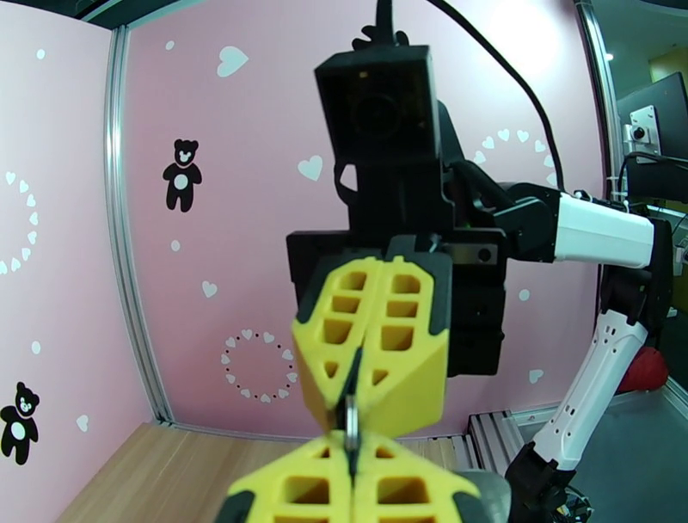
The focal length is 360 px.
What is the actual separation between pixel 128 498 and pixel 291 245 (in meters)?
0.628

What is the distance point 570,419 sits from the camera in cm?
34.0

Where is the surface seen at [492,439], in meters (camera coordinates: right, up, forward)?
(0.272, -0.330, 0.603)

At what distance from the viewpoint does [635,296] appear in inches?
12.11

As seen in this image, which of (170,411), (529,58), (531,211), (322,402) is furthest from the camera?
(170,411)

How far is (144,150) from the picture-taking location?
25.44 inches

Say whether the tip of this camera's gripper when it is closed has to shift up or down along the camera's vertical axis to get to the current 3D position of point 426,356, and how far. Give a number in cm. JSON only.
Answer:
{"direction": "up", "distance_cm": 2.4}

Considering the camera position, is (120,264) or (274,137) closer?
(274,137)

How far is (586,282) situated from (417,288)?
0.676m

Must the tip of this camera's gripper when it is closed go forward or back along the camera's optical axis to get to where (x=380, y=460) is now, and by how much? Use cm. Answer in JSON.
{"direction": "back", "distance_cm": 1.7}

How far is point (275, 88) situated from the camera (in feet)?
1.972

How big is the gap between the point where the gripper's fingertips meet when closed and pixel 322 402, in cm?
1.7

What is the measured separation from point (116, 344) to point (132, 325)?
6.5cm

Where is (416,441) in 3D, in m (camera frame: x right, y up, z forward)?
(0.123, -0.329, 0.627)

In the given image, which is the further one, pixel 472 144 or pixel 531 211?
pixel 472 144

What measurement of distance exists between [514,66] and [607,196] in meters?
0.306

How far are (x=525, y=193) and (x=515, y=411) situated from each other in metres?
0.629

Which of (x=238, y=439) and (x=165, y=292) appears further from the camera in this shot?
(x=165, y=292)

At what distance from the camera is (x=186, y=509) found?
44.2 cm

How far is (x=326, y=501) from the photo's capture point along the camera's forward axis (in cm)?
7.1

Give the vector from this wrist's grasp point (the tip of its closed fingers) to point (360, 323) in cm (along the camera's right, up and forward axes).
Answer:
(0.0, 3.2, 2.1)

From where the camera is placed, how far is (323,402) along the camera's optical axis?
0.093 metres

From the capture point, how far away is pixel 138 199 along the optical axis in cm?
66.8

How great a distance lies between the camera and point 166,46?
1.956 ft

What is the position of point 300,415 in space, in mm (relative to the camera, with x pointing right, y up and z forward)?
(-112, -312, 727)

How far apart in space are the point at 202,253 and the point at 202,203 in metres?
0.100

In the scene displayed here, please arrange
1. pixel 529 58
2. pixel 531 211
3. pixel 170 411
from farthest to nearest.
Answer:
pixel 170 411 > pixel 529 58 > pixel 531 211
